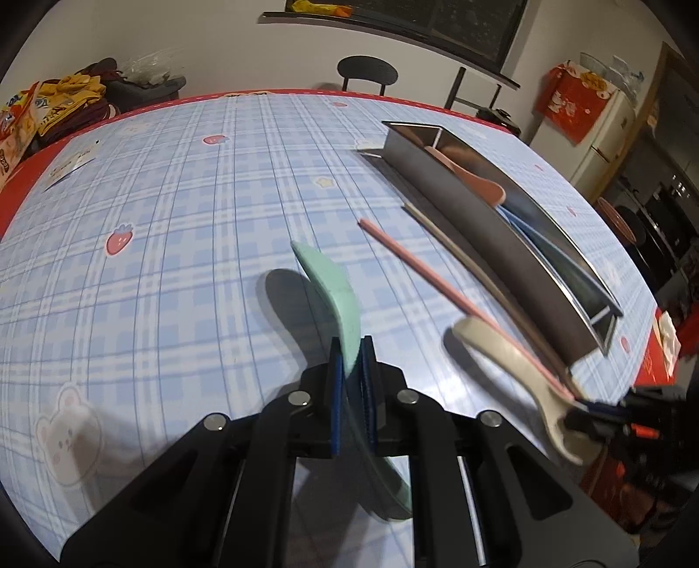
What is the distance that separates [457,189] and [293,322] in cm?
16.4

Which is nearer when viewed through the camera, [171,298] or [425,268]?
[171,298]

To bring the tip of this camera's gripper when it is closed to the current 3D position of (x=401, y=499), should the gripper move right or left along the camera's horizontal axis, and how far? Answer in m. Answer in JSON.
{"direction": "right", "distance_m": 0.023}

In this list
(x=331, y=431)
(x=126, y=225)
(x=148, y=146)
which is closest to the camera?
(x=331, y=431)

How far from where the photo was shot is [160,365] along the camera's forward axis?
0.347ft

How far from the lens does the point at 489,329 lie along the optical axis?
0.461 feet

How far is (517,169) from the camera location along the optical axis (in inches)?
15.08

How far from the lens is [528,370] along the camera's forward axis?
0.126 m

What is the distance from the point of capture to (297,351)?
129 mm

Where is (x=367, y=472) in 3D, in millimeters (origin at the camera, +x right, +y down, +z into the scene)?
(8, 86, 99)

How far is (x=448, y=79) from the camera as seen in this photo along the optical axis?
1102mm

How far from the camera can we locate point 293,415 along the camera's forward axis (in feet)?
0.233

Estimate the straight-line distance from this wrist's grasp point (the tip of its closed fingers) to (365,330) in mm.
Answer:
17

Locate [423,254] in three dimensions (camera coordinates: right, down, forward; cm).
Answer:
(5.3, -1.9, 18.9)

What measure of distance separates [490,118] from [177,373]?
5.069 feet

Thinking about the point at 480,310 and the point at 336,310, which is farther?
the point at 480,310

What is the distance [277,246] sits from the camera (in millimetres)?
166

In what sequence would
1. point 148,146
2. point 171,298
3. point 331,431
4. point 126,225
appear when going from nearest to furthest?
point 331,431
point 171,298
point 126,225
point 148,146

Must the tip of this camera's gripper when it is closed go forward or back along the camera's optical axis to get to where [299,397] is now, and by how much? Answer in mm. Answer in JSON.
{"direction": "back", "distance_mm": 52}

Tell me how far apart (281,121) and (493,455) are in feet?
1.195

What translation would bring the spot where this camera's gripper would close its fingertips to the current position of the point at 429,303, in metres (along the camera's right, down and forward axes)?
(0.050, -0.021, 0.032)

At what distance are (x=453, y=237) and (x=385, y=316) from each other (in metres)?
0.104

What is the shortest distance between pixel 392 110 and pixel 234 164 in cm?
33.1

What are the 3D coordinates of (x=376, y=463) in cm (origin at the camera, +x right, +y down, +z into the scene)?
(1.2, 8.0, 9.9)

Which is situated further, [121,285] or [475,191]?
[475,191]

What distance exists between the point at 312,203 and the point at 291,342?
112 mm

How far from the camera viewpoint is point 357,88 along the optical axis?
1013mm
